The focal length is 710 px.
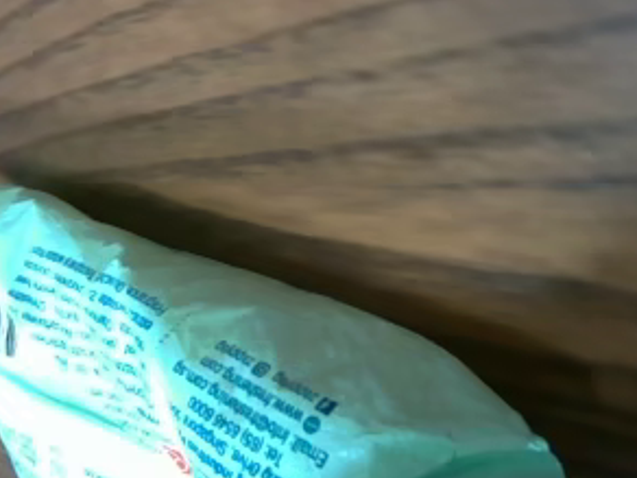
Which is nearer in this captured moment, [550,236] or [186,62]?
[550,236]

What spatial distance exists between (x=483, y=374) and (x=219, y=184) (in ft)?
0.148

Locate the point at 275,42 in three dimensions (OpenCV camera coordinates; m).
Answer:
(-0.005, -0.023, 0.084)

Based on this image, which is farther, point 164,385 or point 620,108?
point 164,385

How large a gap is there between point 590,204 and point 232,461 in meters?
0.044

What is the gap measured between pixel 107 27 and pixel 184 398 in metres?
0.056

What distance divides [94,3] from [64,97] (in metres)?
0.021

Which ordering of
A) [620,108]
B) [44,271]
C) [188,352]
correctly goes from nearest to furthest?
1. [620,108]
2. [188,352]
3. [44,271]

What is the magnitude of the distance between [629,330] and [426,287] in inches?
0.91

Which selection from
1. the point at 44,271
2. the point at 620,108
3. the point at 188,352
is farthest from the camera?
the point at 44,271

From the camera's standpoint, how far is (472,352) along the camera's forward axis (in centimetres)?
8.3

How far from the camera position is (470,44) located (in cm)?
6.9

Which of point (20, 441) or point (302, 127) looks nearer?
point (302, 127)

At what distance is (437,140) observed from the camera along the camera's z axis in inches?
2.96

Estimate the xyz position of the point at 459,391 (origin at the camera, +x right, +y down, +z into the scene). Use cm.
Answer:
(1.5, 1.6, 7.4)

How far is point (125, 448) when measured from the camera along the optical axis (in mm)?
100

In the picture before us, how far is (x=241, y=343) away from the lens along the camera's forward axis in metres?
0.080

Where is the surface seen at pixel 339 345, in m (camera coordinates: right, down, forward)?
(0.002, 0.012, 0.078)

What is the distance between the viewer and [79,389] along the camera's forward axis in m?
0.103

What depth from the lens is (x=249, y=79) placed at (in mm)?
89

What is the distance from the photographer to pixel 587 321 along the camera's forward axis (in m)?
0.072

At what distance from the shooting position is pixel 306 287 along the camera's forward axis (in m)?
0.097

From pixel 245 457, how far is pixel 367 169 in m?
0.035
